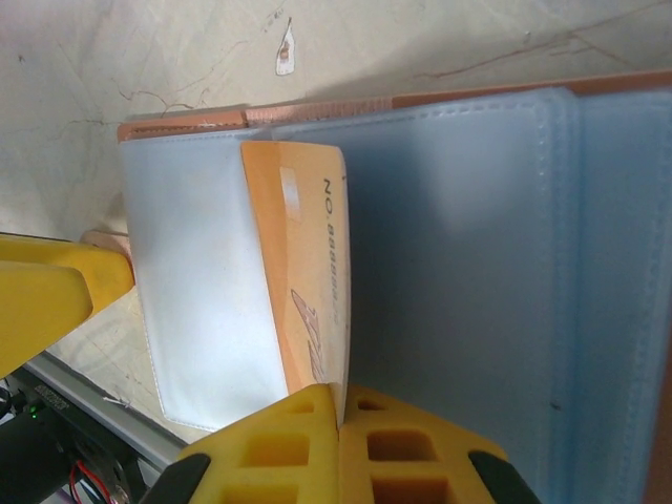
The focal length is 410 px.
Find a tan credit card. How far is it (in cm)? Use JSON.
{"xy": [295, 179], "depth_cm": 8.1}
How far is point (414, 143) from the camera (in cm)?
7.0
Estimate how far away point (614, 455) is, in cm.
7.0
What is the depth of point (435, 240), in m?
0.07
